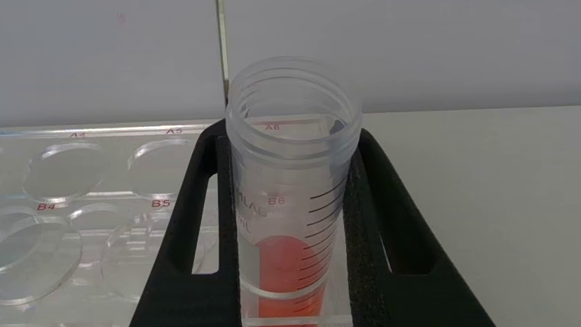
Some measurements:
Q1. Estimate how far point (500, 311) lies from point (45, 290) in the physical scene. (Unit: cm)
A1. Around 20.2 cm, point to point.

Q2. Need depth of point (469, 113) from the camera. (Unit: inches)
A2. It's about 12.8 in away.

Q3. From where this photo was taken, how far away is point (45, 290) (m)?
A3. Point (45, 290) sits about 0.186 m away.

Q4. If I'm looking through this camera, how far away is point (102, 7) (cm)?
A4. 24.6 cm.

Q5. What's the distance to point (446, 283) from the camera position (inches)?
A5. Depth: 3.1 in.

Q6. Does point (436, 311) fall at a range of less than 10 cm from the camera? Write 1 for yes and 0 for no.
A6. 1

